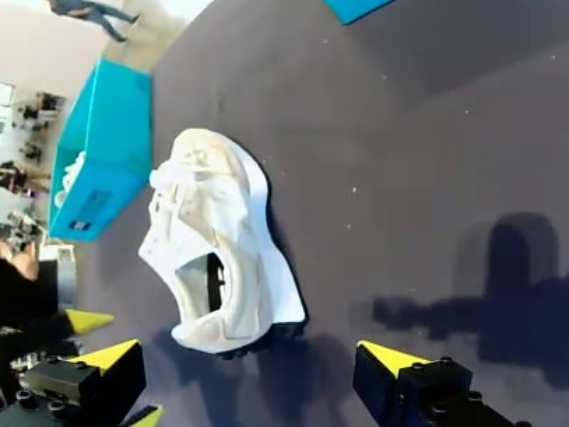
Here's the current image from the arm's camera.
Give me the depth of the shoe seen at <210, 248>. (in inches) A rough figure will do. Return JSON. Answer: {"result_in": 10}
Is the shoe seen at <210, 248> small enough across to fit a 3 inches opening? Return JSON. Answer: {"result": false}
